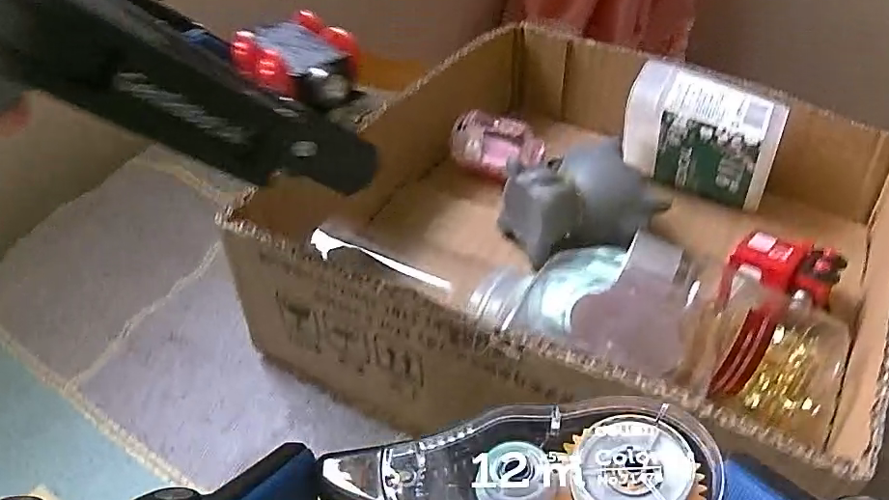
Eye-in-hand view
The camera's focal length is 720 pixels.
<question>In the photo, does the white bottle lie right or left of the grey toy animal?</question>
<answer>Right.</answer>
<question>In this gripper camera view, is the white bottle too wide to fit between fingers that open to 5 centimeters? (yes/no)</question>
<answer>Yes.</answer>
<question>What horizontal direction, left or right, takes the red toy car to the grey toy animal in this picture?</question>
<answer>Left.</answer>
